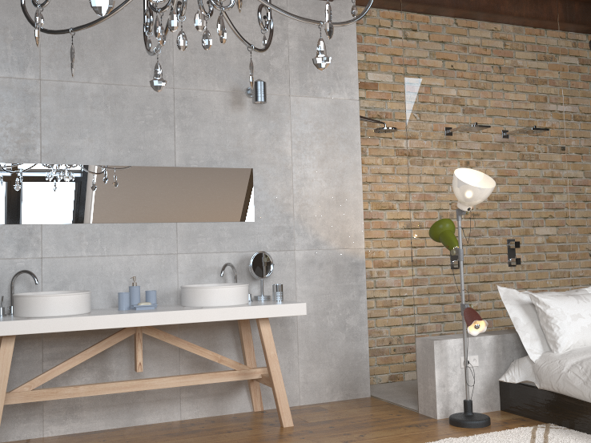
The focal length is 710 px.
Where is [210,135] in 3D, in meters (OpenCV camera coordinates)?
(-0.59, -0.60, 4.92)

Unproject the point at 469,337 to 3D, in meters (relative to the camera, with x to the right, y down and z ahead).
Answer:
(1.14, 0.76, 4.69)

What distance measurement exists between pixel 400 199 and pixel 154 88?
134 inches

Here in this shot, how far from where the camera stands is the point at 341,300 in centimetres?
526

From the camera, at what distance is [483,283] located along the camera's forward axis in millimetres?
5011

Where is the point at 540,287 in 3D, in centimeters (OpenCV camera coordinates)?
(179, 48, 522)

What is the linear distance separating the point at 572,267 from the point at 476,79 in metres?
1.58

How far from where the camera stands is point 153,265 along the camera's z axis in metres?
4.71

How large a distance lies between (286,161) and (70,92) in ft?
5.12

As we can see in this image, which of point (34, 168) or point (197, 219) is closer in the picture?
point (34, 168)

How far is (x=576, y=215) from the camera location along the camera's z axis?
5.40m

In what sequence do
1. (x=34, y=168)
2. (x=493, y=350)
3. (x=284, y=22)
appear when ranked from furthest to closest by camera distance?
1. (x=284, y=22)
2. (x=493, y=350)
3. (x=34, y=168)

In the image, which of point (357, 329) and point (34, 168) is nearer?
point (34, 168)

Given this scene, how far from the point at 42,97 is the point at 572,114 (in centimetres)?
385

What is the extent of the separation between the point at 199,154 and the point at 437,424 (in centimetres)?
235

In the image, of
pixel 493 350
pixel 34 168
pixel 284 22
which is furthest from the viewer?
pixel 284 22

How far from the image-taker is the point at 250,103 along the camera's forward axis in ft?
16.6

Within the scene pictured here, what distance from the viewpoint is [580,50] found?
5510 mm

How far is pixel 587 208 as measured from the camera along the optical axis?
5.45m

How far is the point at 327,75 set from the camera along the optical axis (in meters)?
5.31

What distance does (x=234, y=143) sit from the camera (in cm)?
499

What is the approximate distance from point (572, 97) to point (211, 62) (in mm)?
2763

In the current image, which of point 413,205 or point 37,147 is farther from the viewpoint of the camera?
point 413,205
